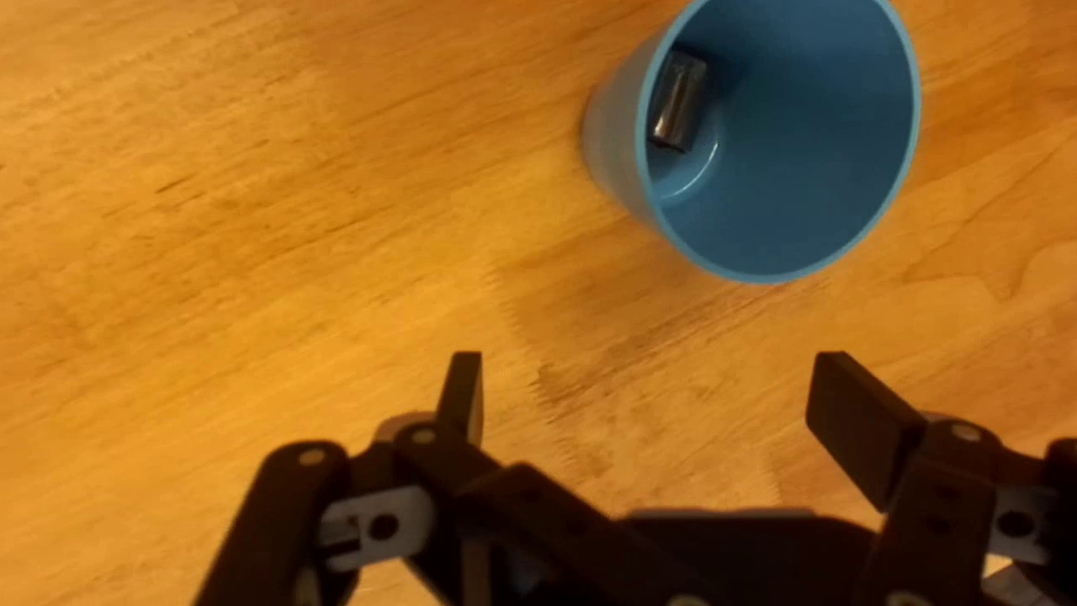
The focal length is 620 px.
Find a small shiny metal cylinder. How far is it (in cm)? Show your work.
Position in the image: (682, 77)
Opposite edges: (667, 147), (686, 53)
Apparent size = √((686 − 667)² + (147 − 53)²) = 96 px
Actual size ≈ 3.0 cm
Distance = focal length × actual size / apparent size = 620 × 3.0 / 96 = 19.4 cm
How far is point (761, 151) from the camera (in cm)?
19.3
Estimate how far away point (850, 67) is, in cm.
14.6
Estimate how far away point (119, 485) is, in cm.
22.0
